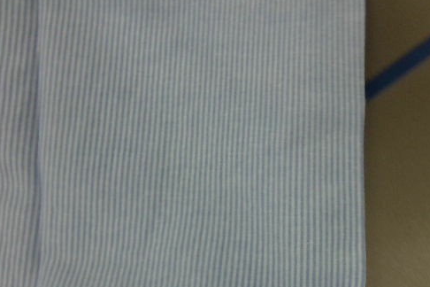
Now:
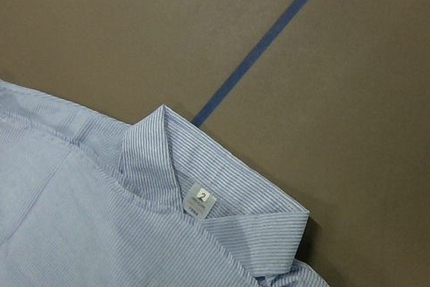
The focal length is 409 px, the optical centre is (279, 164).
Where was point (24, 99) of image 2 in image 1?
out of view
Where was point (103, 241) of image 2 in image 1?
out of view
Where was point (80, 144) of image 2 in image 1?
out of view
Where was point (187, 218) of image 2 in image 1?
out of view
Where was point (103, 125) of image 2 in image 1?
out of view
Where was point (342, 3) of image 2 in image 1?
out of view
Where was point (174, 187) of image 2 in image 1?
out of view
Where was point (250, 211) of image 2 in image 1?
out of view
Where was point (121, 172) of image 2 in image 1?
out of view
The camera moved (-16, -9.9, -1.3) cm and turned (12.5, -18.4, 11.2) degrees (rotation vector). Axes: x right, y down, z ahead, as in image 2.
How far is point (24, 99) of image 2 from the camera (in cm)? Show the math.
In image 1: out of view, so can't triangulate
Estimated depth ≈ 40.9 cm
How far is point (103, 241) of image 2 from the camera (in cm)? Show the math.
In image 1: out of view, so can't triangulate
Estimated depth ≈ 35.1 cm
